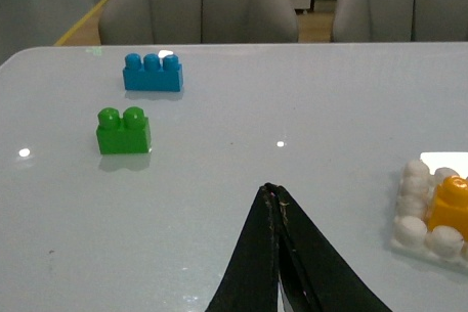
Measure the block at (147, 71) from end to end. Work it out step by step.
Physical size ≈ 9.7 cm
Edge pixels: (123, 71), (181, 73)
Apparent size = √((181 - 123)² + (73 - 71)²) = 58 px
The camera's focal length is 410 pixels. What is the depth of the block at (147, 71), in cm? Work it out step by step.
Distance from the camera = focal length · physical size / apparent size = 410 · 9.7 / 58 = 68.6 cm
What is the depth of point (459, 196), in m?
0.38
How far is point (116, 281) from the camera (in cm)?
37.9
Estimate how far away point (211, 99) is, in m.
0.68
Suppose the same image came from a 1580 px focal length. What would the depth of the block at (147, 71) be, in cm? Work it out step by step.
Distance from the camera = focal length · physical size / apparent size = 1580 · 9.7 / 58 = 264.2 cm
